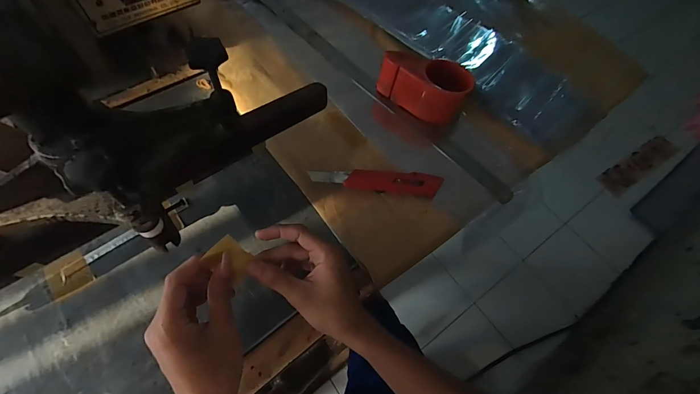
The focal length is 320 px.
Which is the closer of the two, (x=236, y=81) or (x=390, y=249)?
(x=390, y=249)

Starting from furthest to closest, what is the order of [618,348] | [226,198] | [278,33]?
1. [618,348]
2. [278,33]
3. [226,198]

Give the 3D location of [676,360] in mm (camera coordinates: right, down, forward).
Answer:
(706, 352, 702)

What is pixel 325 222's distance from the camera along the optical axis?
0.416 m

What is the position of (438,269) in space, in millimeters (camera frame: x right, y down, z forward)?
(347, 282, 1273)

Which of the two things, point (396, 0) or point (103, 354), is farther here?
point (396, 0)

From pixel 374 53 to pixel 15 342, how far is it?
589 millimetres

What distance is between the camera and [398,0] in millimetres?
614

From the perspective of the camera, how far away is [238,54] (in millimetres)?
543

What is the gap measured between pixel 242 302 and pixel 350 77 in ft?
1.261

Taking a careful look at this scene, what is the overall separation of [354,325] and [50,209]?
0.280 metres

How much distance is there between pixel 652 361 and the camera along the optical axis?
72.8cm

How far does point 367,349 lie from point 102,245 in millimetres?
326

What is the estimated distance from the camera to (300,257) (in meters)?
0.330

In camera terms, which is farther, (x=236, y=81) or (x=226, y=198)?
(x=236, y=81)

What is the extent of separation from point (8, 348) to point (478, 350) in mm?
1233

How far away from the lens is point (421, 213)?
1.395 feet

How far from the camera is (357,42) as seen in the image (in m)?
0.567

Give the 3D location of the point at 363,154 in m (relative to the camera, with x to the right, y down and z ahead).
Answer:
(0.019, -0.061, 0.468)

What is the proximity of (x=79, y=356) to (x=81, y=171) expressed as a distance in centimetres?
23.2

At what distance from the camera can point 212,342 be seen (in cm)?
26.8

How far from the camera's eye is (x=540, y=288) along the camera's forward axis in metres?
1.301

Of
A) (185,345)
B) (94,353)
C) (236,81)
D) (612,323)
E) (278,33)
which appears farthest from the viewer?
(612,323)
